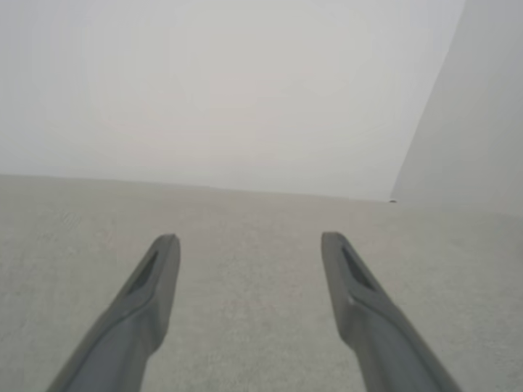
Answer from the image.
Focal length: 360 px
The range offset of the surface at x=466, y=14 beyond the surface at x=189, y=248 is 31.5 cm.
In this photo, of the surface at x=104, y=102 and the surface at x=470, y=169, the more distant one is the surface at x=470, y=169.
Taking depth into account, the surface at x=226, y=144 and the surface at x=424, y=58 are 42.5 cm apart.
The distance between the lens and the surface at x=424, y=58 is 69.2 cm.
The camera is separated from the surface at x=226, y=144 by 68.9 cm.
The estimated depth of the surface at x=96, y=136 from the camera is 62.9 cm.
The distance from the surface at x=104, y=102 to the surface at x=470, y=169 is 81.4 cm.
